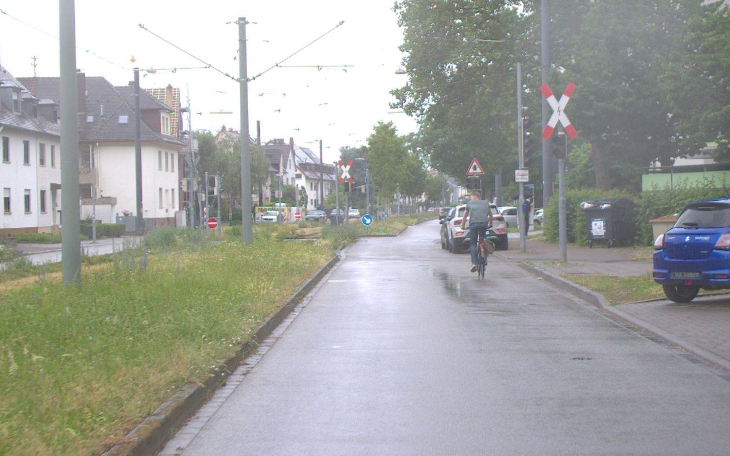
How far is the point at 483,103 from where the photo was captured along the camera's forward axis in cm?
7581

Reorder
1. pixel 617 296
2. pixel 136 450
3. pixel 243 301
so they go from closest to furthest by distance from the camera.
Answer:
pixel 136 450 < pixel 243 301 < pixel 617 296

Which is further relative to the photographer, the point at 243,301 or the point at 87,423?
the point at 243,301

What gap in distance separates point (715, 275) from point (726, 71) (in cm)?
2502

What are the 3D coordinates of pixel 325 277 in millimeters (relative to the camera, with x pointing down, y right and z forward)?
(948, -753, 31361)

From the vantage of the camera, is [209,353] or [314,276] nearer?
[209,353]

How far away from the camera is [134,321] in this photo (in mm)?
15632

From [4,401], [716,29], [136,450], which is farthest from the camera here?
[716,29]

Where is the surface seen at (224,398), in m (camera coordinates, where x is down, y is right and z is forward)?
(1.33, -1.10, 12.95)

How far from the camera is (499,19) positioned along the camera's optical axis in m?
72.9

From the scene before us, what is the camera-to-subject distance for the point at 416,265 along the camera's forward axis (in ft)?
128

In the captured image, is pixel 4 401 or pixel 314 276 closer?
pixel 4 401

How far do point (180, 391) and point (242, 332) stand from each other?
4625 mm

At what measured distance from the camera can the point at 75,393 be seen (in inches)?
433

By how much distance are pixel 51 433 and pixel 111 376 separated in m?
3.00

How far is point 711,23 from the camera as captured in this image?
150 ft

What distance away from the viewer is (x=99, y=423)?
10000mm

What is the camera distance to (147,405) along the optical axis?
36.3 feet

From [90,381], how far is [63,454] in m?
3.13

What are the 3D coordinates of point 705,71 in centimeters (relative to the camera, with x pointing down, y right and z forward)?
(-433, 951, 4594)

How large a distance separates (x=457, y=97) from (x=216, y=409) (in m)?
65.6

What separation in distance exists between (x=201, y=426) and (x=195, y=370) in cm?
205

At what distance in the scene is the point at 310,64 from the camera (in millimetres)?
49774
